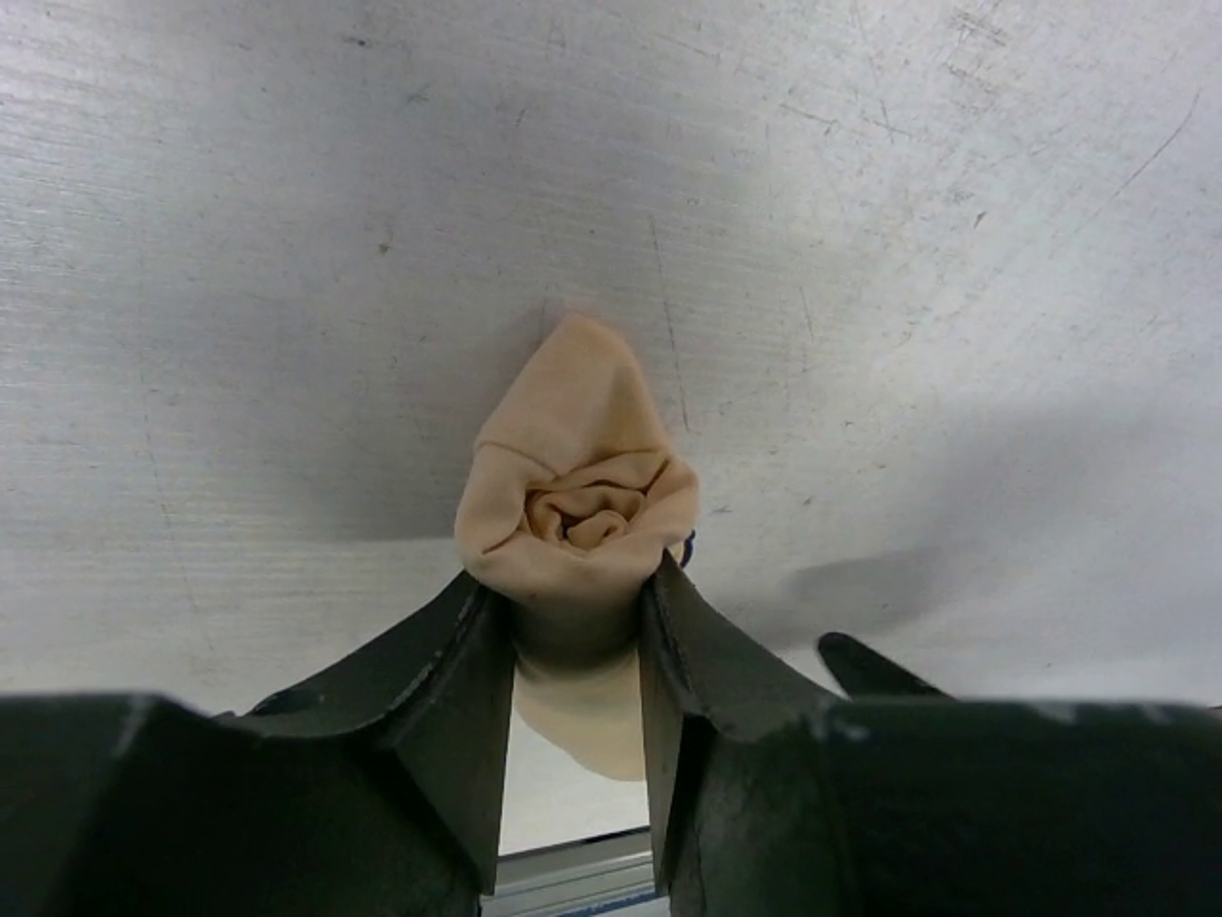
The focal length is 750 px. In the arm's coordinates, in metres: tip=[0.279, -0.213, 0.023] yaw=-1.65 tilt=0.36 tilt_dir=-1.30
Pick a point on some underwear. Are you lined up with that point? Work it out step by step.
Underwear: at (579, 507)
Spot straight below the gripper: (581, 553)
Gap right in the picture ~ 0.000 m
Gap up in the picture ~ 0.018 m
Picture right, in the arm's axes = (cos(yaw), sin(yaw)) = (cos(-1.65), sin(-1.65)) = (-0.079, -0.997)
Picture up, in the arm's axes = (-sin(yaw), cos(yaw)) = (0.997, -0.079)
Move = gap right * picture right + gap up * picture up = 0.000 * (-0.079, -0.997) + 0.018 * (0.997, -0.079) = (0.018, -0.001) m
New position = tip + move = (0.279, -0.213) + (0.018, -0.001) = (0.297, -0.214) m
Distance to move = sqrt(0.018**2 + (-0.001)**2) = 0.018 m
Lined up (within 0.02 m)? 0.018 < 0.02, so yes
